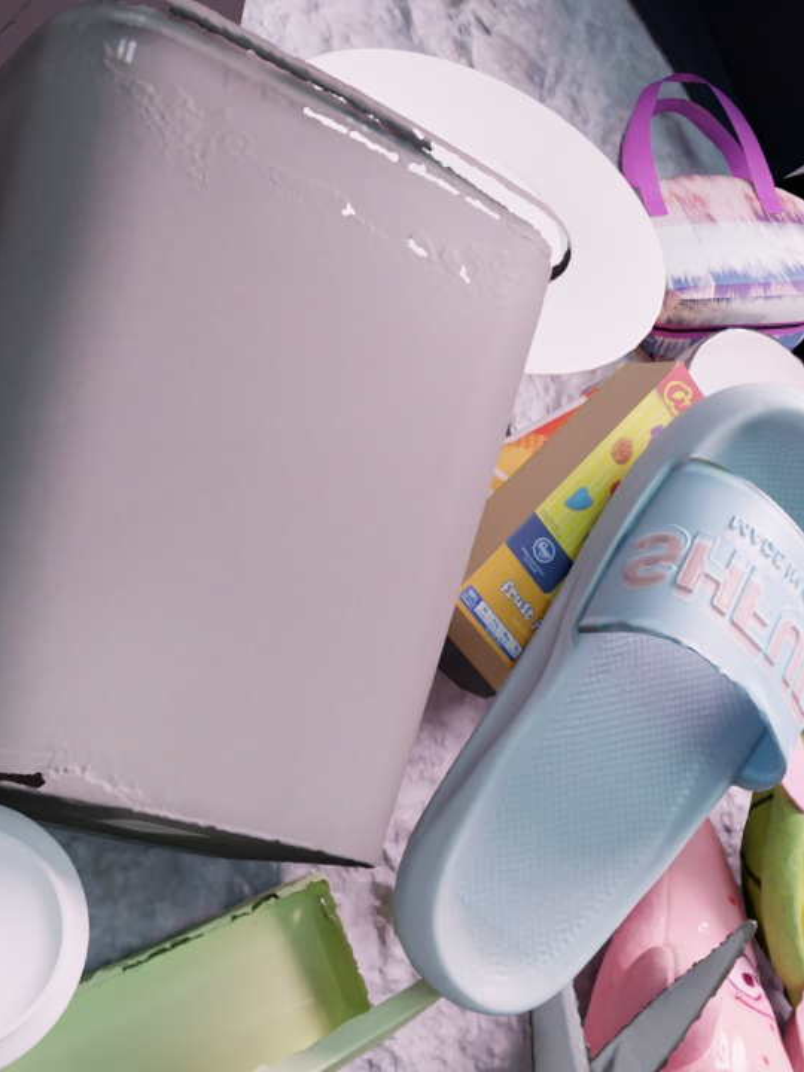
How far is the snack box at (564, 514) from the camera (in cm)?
52.3
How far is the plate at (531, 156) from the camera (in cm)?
64.8
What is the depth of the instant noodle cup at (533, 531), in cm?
60.1
